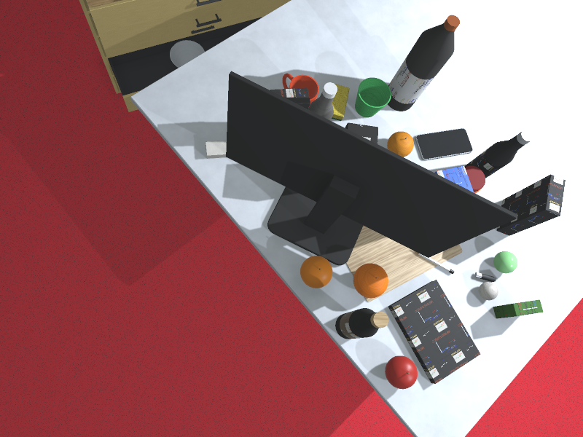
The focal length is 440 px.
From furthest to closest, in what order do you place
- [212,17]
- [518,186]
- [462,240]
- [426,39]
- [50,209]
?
[50,209]
[212,17]
[518,186]
[426,39]
[462,240]

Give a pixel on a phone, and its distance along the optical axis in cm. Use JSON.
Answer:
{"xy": [443, 144], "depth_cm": 123.3}

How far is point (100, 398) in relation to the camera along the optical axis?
176.3 centimetres

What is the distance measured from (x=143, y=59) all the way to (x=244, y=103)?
4.973 feet

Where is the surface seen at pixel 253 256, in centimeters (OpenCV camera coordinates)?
(-17.1, 17.1, 202.0)

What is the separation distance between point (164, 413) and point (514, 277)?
1405mm

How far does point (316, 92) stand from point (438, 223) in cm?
48.5

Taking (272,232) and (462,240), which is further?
(272,232)

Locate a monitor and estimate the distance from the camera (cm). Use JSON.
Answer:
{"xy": [350, 172], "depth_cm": 81.6}

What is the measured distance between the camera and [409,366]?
0.988 m

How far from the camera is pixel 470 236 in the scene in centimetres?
83.4

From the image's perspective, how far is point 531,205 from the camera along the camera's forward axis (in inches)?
42.27

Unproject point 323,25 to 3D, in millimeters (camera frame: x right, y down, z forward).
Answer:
(92, -564, 1295)

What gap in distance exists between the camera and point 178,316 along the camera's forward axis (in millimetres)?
1896

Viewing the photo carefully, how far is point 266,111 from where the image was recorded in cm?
75.6

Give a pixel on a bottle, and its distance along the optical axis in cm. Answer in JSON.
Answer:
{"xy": [360, 323], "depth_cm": 89.8}

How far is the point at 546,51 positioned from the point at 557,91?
0.471 feet

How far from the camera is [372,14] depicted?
52.54 inches

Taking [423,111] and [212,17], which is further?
[212,17]

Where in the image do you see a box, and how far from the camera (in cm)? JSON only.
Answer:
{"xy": [534, 205], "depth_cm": 106.2}

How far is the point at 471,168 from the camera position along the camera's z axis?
1.110 meters
